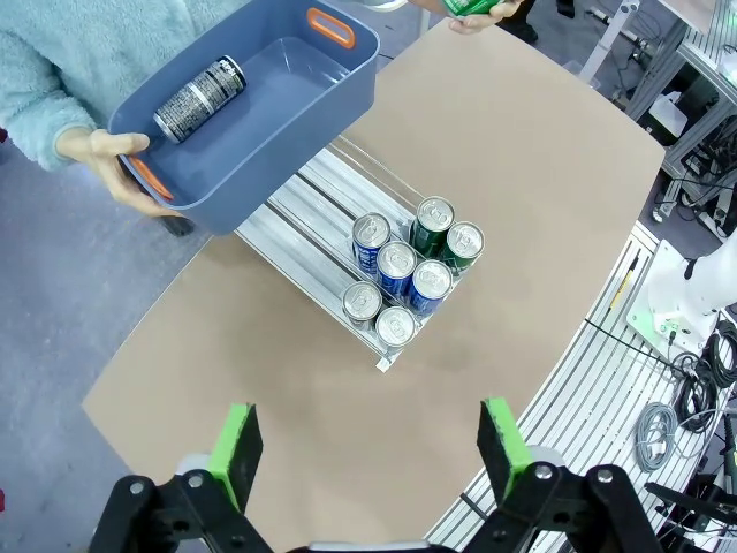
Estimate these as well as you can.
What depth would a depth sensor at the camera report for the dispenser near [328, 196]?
70.3 cm.
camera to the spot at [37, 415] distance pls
140.0 cm.
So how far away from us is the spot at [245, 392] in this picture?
62.9 cm.
